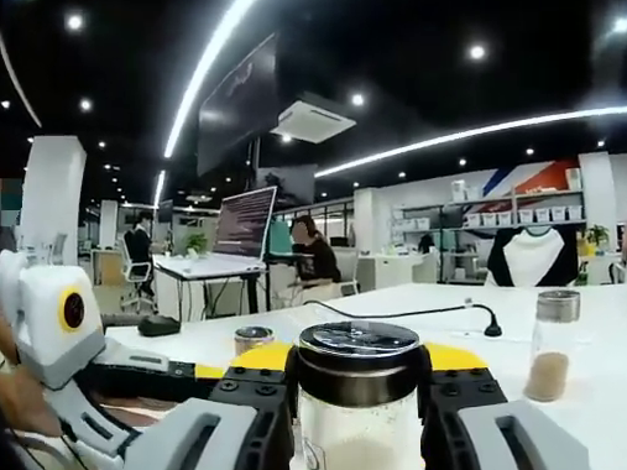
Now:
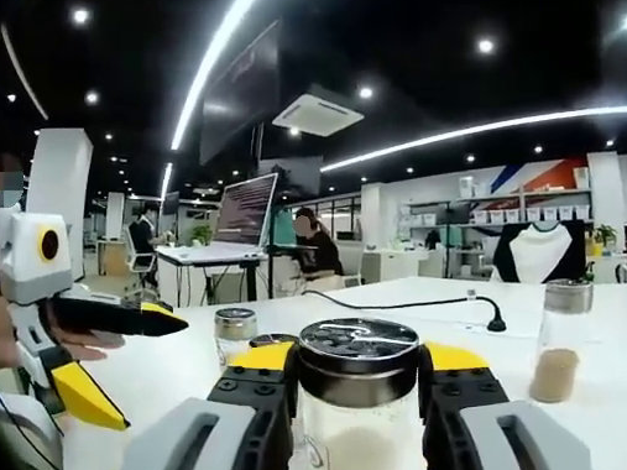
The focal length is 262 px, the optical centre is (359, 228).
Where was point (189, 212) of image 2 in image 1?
[182, 219]
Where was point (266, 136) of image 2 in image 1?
[263, 147]
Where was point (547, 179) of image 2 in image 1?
[539, 181]
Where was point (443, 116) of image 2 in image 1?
[435, 121]
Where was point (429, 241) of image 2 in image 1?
[423, 245]
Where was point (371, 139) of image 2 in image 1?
[363, 145]
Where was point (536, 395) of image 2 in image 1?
[531, 394]
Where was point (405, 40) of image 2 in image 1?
[397, 46]
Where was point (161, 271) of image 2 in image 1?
[159, 282]
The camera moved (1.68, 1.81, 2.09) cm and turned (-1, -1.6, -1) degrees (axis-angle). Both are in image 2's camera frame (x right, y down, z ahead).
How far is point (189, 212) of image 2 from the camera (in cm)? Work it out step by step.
Match in image 1: (182, 219)
Lens distortion: too large to triangulate
Depth by eye ≈ 484.7 cm
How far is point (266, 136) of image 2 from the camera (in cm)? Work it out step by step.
Match in image 1: (263, 147)
Lens distortion: too large to triangulate
Depth by eye ≈ 407.3 cm
